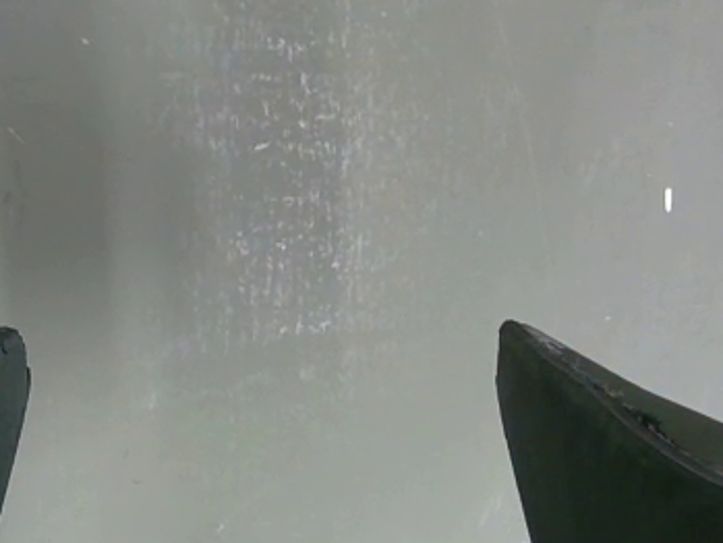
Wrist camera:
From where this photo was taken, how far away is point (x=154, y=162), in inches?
7.7 in
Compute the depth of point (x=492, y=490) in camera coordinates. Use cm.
27.7 cm
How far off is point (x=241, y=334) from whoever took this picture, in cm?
21.9 cm
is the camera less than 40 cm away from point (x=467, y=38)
yep
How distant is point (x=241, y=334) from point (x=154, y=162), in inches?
2.1 in
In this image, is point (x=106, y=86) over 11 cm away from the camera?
yep
